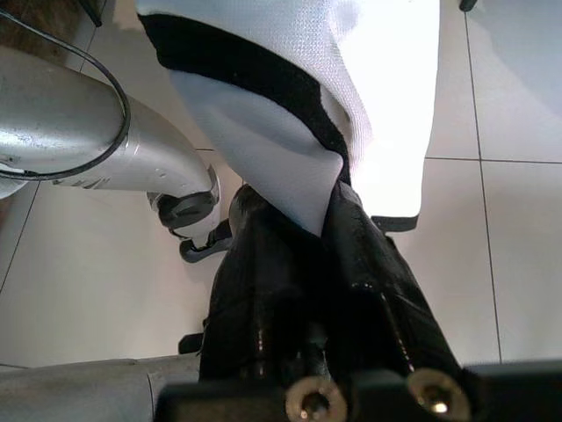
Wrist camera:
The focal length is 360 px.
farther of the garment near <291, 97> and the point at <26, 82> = The point at <26, 82>
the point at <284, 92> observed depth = 6.7 centimetres
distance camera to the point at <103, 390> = 24.4 centimetres
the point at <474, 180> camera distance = 79.5 centimetres
